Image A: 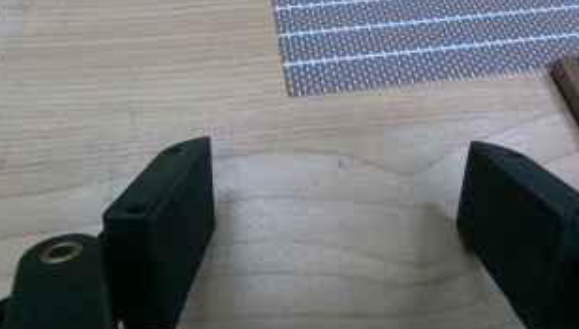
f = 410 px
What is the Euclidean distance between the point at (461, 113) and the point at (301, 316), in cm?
About 7.4 cm
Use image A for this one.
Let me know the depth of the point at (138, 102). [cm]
About 12.3 cm
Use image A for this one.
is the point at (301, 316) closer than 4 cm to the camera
No
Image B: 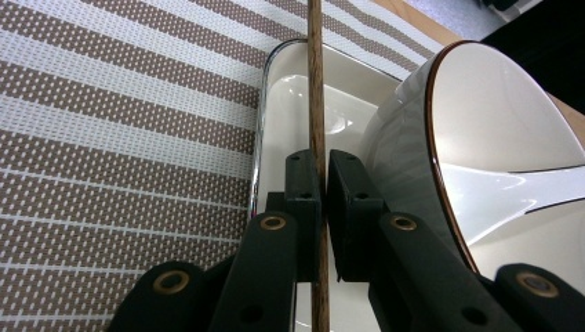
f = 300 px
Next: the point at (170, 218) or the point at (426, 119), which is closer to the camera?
The point at (426, 119)
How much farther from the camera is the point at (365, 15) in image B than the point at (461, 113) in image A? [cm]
8.3 cm
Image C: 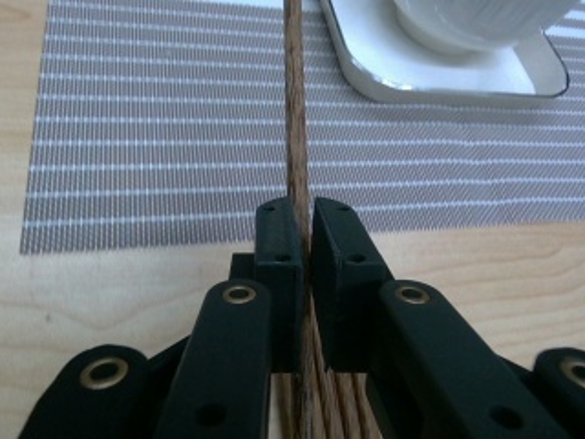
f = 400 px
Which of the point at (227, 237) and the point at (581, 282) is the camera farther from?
The point at (581, 282)
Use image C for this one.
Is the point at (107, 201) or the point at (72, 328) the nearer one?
The point at (72, 328)
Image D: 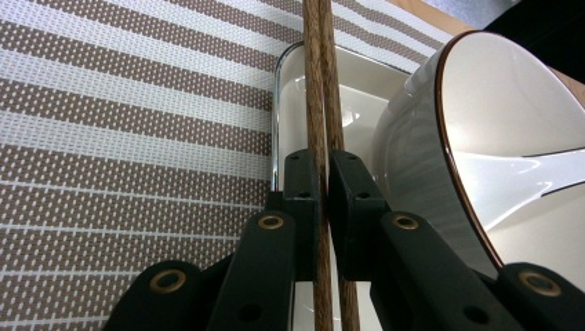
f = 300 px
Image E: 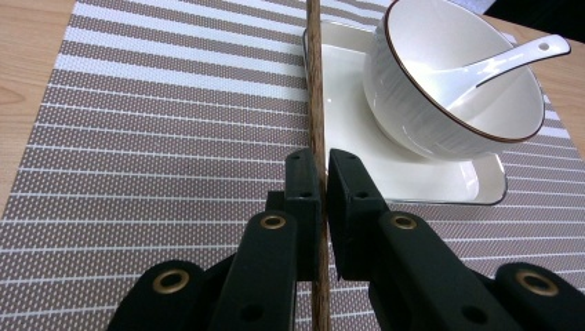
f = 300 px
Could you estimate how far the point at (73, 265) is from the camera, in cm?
About 13.2 cm
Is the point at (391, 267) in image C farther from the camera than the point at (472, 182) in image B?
Yes
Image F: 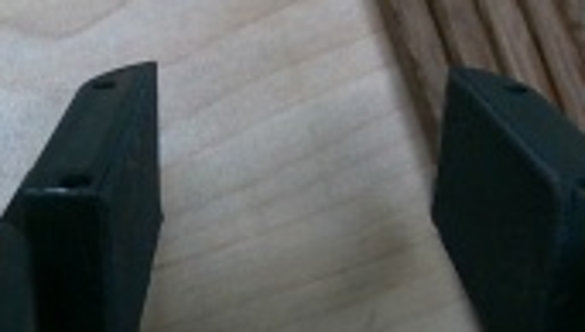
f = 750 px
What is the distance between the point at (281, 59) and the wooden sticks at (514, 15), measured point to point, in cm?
About 3.9 cm
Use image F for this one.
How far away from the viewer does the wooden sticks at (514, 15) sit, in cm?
About 12.4 cm
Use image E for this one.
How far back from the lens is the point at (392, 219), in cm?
About 7.3 cm
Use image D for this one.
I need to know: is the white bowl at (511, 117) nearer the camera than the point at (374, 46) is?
Yes
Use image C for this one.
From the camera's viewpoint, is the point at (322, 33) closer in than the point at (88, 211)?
No
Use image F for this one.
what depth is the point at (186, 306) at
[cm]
About 10.9 cm
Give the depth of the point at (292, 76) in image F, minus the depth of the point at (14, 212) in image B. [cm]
3.8 cm
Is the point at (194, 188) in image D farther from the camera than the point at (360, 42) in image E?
No
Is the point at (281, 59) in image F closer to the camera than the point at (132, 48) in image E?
Yes
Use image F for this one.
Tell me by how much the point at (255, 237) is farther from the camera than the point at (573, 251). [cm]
About 3.9 cm
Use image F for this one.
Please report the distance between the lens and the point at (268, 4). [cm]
About 12.6 cm
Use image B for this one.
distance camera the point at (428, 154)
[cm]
About 7.6 cm
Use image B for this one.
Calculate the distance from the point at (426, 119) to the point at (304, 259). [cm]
About 5.0 cm
